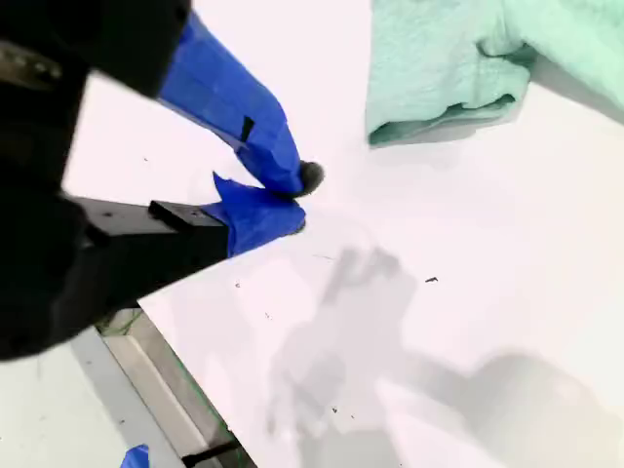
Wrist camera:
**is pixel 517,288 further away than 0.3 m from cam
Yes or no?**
no

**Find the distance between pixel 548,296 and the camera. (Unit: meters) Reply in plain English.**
From the lens, pixel 548,296 is about 0.148 m away.

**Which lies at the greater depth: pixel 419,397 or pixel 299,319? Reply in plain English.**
In this photo, of pixel 419,397 and pixel 299,319, the more distant one is pixel 299,319.

